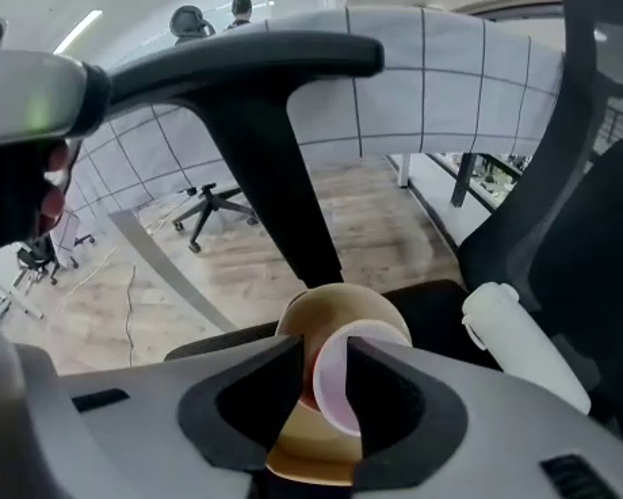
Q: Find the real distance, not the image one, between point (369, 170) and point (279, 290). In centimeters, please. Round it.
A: 113
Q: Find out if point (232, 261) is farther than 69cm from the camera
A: yes
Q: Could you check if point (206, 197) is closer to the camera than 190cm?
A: yes
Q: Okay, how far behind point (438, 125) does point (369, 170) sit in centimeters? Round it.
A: 129
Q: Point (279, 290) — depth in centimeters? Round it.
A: 90
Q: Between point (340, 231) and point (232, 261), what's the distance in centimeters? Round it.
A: 60
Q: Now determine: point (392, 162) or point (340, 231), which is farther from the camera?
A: point (392, 162)
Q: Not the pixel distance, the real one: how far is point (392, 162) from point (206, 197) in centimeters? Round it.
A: 140
